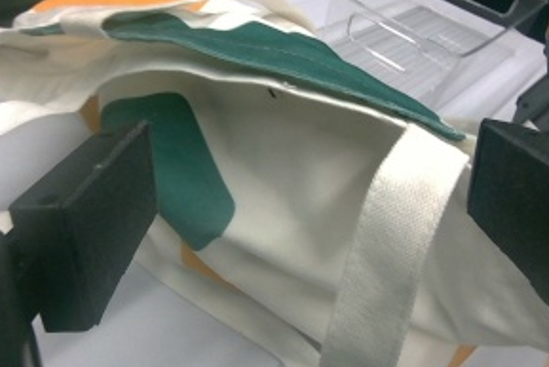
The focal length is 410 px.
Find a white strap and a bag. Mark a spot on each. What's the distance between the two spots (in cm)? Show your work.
White strap: pixel (418, 170), depth ~ 13.0 cm
Bag: pixel (312, 170), depth ~ 19.3 cm
Gap in the image plane ~ 3.0 cm
Depth gap = 19.3 - 13.0 = 6.3 cm
Total distance = sqrt(gap in the image plane**2 + depth gap**2) = sqrt(3.0**2 + 6.3**2) = 7.0 cm
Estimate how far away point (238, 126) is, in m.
0.219
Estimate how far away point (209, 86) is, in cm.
23.1
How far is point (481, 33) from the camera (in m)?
0.591
